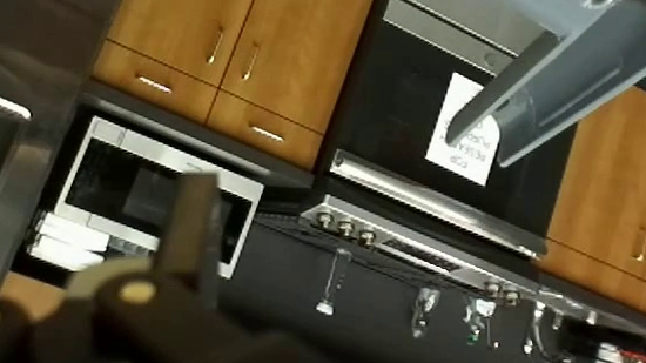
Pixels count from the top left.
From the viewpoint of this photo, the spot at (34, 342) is 0.11 metres away.
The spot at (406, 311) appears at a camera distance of 2.85 metres.
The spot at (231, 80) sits 2.22 metres from the camera.
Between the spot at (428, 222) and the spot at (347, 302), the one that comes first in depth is the spot at (428, 222).
